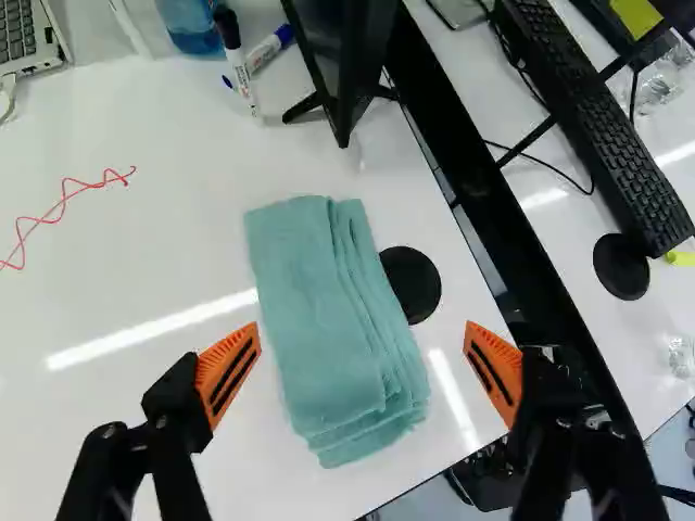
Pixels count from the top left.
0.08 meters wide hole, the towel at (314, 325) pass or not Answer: No.
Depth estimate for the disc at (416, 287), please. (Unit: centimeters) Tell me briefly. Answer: Relative to the camera, the disc at (416, 287) sits at a depth of 29.6 centimeters.
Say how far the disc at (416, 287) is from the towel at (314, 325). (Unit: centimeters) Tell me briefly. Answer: Straight-line distance, the disc at (416, 287) to the towel at (314, 325): 12.2 centimeters.
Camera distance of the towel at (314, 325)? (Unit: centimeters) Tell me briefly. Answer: From the lens, the towel at (314, 325) is about 25.4 centimeters away.
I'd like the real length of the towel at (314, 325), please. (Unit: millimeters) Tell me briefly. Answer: The longest side of the towel at (314, 325) is approximately 250 millimeters.
